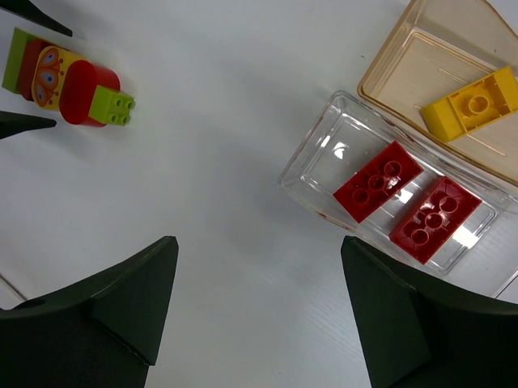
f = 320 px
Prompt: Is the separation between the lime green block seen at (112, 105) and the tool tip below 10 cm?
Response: No.

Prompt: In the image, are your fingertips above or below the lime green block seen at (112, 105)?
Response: Below.

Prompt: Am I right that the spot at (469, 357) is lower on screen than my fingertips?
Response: Yes.

